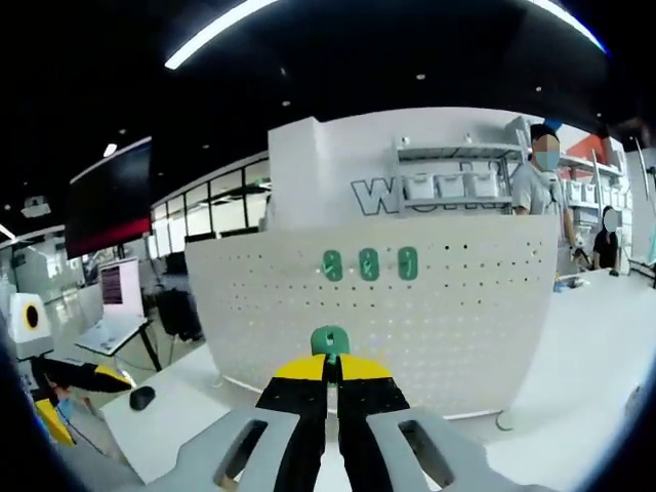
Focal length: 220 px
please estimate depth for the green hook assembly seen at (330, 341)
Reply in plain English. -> Around 0.13m.
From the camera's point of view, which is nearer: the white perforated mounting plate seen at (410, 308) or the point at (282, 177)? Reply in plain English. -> the white perforated mounting plate seen at (410, 308)
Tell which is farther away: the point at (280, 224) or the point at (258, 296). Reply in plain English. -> The point at (280, 224) is farther.
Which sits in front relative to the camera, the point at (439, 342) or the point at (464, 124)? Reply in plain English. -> It looks like the point at (439, 342) is nearer.
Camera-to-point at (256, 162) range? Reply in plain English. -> Maybe 3.68m.
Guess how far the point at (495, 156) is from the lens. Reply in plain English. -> Its depth is about 1.90m.
